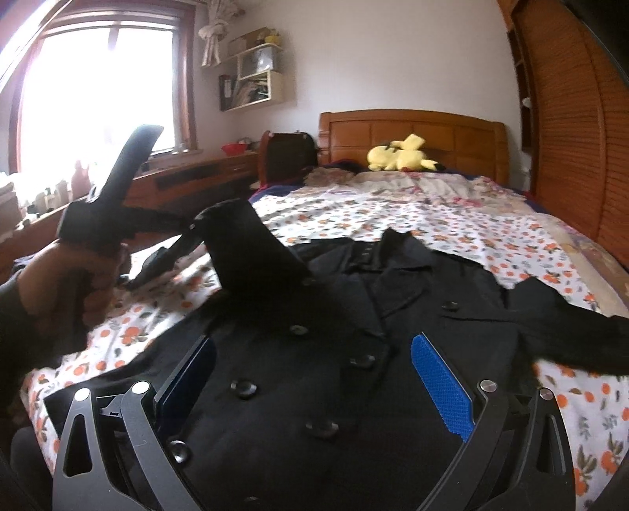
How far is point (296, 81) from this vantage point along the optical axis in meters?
1.672

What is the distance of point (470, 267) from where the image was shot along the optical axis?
382 millimetres

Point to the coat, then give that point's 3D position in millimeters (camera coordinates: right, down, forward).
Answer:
(314, 353), at (-1, 98, 263)

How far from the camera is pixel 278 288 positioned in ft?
1.269

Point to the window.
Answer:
(94, 90)

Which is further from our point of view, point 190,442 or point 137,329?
point 137,329

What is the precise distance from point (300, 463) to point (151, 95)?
2.270 m

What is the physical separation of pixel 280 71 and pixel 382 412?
2410 millimetres

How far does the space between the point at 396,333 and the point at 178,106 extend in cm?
224.7

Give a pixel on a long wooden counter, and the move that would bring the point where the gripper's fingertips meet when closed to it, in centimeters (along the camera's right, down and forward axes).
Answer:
(188, 177), offset (-78.9, -60.1, 115.7)

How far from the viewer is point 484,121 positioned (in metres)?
1.218

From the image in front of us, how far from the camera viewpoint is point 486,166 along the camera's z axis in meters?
1.304

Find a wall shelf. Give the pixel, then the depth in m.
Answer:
[256,74], 1.559 m

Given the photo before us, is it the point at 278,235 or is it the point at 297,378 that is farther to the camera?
the point at 278,235

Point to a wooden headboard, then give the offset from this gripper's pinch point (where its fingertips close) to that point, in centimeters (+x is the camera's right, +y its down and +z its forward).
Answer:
(413, 130), offset (71.7, -104.2, 133.2)

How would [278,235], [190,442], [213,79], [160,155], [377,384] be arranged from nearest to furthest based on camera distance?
1. [190,442]
2. [377,384]
3. [278,235]
4. [160,155]
5. [213,79]

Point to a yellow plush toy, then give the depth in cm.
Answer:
(400, 155), 141.5 cm

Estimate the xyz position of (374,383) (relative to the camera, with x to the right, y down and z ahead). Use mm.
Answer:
(59, 116, 218)

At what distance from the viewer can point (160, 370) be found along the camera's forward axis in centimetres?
23.0

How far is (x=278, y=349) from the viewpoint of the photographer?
27.2 cm

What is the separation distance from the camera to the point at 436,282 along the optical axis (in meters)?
0.366

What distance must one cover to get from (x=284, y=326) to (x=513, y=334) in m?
0.301

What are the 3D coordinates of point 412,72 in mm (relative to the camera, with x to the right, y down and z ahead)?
(757, -1515, 1300)
